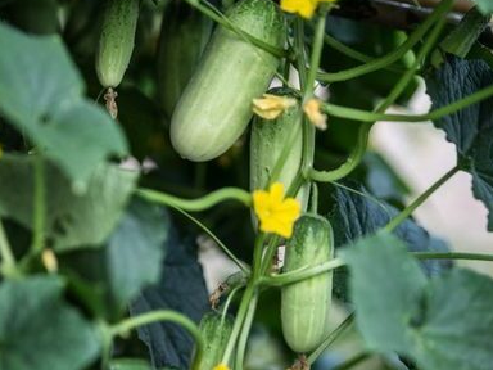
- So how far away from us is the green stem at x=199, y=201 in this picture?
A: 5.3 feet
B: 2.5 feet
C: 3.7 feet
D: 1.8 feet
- C
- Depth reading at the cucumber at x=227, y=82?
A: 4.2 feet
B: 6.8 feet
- A
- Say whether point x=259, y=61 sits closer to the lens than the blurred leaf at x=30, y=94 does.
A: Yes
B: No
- B
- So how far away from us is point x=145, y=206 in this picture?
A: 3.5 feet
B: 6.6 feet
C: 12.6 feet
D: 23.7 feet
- A
